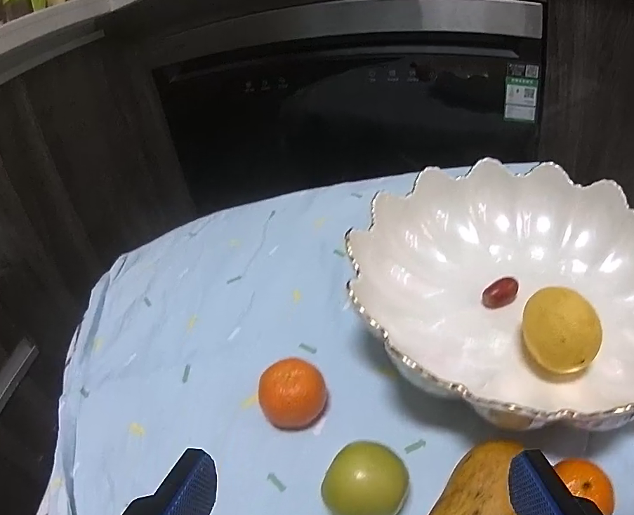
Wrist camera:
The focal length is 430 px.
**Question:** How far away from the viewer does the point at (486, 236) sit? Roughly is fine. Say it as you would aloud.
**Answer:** Thirty-eight centimetres.

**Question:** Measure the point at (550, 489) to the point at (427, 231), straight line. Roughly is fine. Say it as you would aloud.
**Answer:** Thirty-one centimetres.

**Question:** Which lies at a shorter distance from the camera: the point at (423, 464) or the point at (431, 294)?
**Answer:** The point at (423, 464).

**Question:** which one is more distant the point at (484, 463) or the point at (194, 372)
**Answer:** The point at (194, 372).

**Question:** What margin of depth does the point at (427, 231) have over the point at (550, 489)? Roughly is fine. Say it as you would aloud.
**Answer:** Twenty-nine centimetres.

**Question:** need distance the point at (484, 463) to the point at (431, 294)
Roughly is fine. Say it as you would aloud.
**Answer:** Seventeen centimetres.

